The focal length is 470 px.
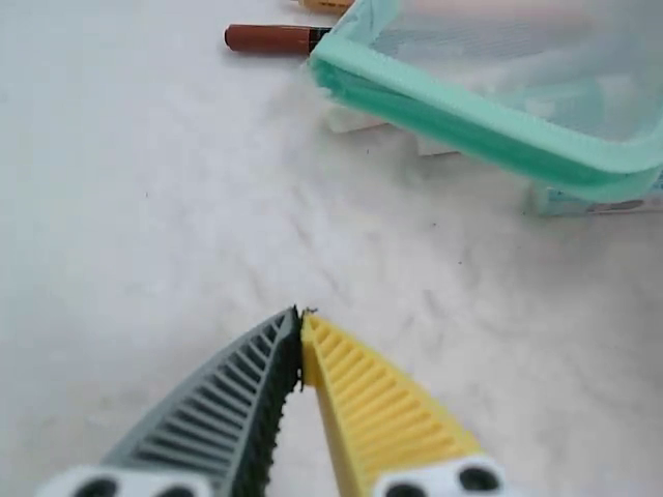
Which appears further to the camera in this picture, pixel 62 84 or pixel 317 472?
pixel 62 84

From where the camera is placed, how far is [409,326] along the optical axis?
170mm

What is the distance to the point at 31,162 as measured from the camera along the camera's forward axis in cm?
23.1

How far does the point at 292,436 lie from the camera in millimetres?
163

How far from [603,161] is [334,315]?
10.0cm

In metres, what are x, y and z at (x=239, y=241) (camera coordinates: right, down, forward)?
(-0.038, -0.003, 0.194)

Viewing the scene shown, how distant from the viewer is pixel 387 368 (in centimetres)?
10.8

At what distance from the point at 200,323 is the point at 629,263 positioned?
16.0 centimetres

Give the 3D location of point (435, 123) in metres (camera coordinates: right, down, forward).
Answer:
(0.034, -0.040, 0.152)

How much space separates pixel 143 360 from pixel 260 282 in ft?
0.18

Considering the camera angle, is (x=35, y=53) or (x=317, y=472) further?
(x=35, y=53)

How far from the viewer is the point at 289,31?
22.3 cm

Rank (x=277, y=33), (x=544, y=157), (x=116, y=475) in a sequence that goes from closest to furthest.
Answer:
(x=116, y=475) → (x=544, y=157) → (x=277, y=33)

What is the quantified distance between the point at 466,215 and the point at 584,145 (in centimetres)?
5.8

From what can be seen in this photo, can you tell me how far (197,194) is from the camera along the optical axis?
0.21 metres

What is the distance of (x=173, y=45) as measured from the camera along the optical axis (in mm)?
241

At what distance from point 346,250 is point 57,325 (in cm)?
12.5

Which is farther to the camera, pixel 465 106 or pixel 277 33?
pixel 277 33

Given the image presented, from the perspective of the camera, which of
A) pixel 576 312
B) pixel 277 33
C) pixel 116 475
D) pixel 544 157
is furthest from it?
pixel 277 33

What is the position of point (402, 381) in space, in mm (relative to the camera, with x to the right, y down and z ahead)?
(16, 29, 103)

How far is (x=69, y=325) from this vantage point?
19.5 centimetres

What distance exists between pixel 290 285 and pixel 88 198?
0.356 ft

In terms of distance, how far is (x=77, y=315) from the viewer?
0.20m
